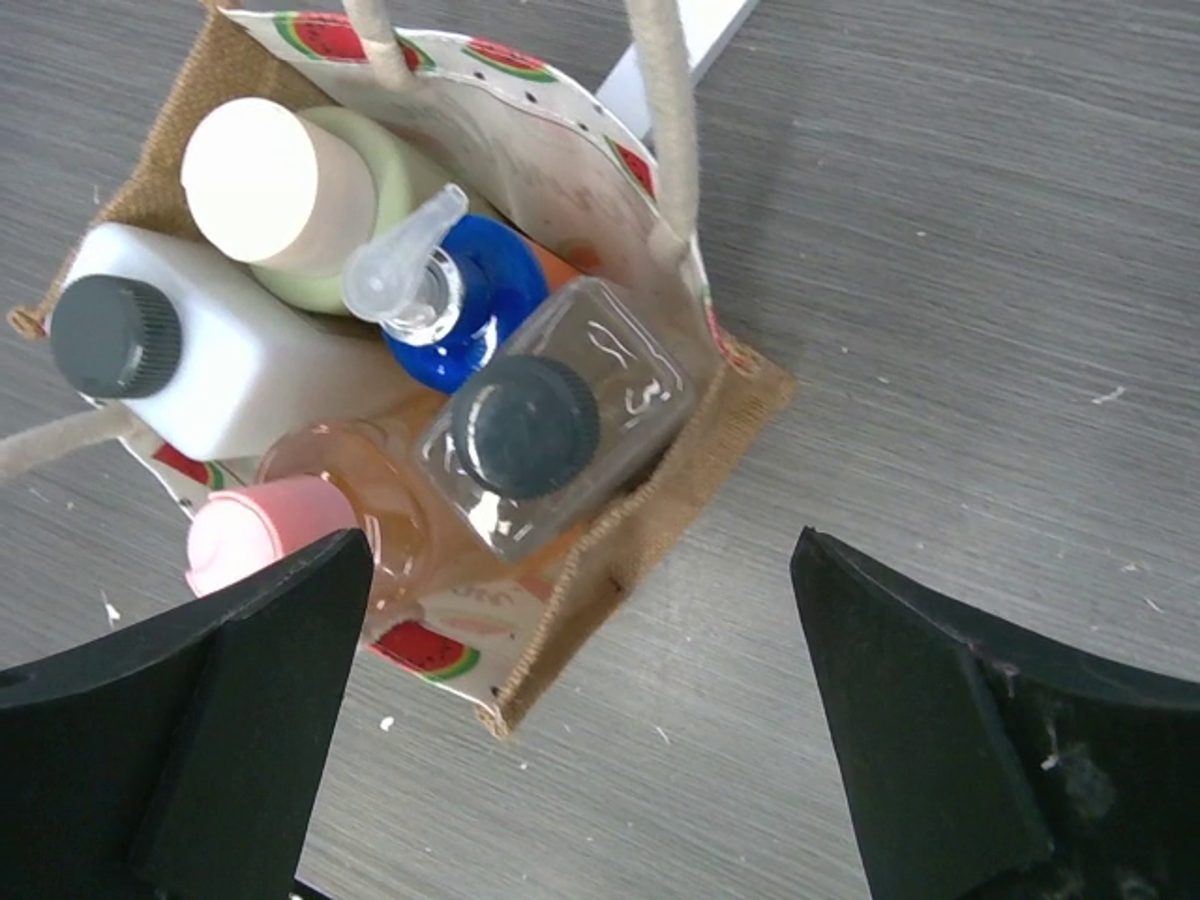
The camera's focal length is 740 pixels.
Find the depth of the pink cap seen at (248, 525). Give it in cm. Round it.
The camera is 17 cm from the pink cap seen at (248, 525).
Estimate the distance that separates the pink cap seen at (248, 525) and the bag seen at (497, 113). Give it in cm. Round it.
About 16 cm.
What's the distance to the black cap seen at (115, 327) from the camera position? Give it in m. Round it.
It's roughly 0.20 m from the lens.
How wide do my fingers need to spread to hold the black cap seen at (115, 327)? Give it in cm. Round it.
About 4 cm across.
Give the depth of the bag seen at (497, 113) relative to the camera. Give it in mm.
I'd say 246 mm.
